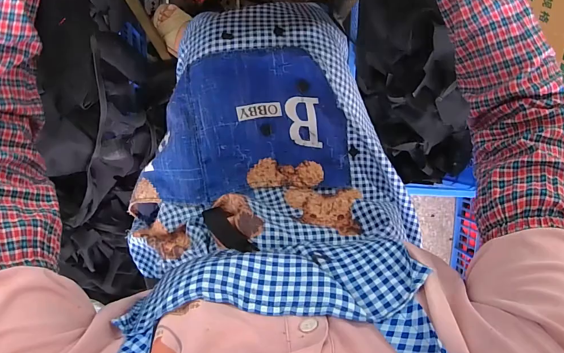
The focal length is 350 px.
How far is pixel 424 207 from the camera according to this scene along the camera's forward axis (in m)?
1.122

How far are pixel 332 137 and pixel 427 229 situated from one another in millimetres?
866

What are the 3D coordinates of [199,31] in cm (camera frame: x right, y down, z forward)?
(-10.6, -18.9, 42.0)

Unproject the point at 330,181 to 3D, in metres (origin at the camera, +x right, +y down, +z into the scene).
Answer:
(0.062, 0.007, 0.445)

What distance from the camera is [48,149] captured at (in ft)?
2.139

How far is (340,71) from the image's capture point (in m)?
0.436

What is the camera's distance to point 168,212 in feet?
1.423

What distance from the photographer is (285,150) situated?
17.44 inches

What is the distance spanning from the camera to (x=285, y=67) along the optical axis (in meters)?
0.408

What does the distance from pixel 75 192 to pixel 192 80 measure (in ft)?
1.933

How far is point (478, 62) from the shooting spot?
25.8cm

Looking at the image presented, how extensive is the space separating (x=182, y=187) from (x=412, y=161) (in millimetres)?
625

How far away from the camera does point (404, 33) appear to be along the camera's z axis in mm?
690

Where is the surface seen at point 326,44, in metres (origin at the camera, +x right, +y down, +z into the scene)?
(0.061, -0.169, 0.428)

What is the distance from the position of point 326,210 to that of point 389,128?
17.96 inches

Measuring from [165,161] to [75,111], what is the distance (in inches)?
16.12

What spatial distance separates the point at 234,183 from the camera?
17.38 inches
